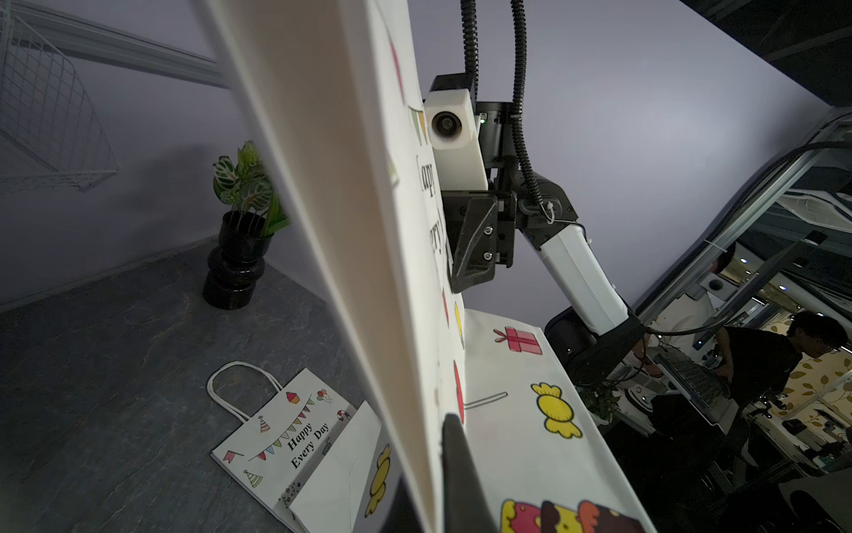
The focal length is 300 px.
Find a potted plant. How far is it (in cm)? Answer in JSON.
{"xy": [255, 217], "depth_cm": 60.5}
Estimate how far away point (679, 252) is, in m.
0.69
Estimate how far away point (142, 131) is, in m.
0.50
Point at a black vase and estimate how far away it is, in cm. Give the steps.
Location: (235, 260)
Edge pixels: (227, 309), (246, 213)
Apparent size = √((246 − 227)² + (309 − 213)²) = 98 px
Real size ≈ 19.6 cm
Depth = focal length × real size / apparent size = 300 × 19.6 / 98 = 60.0 cm
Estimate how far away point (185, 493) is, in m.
0.39
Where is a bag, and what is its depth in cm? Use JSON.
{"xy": [270, 454], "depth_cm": 47.0}
